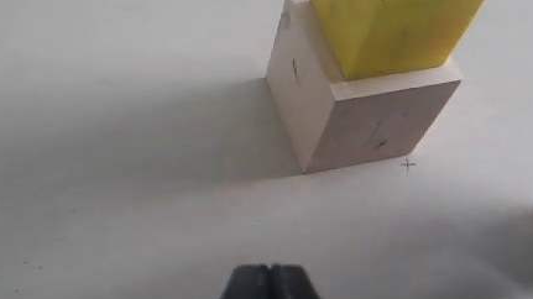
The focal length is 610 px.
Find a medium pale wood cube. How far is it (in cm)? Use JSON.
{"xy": [340, 121], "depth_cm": 33.5}
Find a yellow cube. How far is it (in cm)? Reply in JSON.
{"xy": [385, 29], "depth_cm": 29.4}
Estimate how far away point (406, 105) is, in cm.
34.2
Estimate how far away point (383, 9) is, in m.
0.28
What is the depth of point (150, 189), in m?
0.35
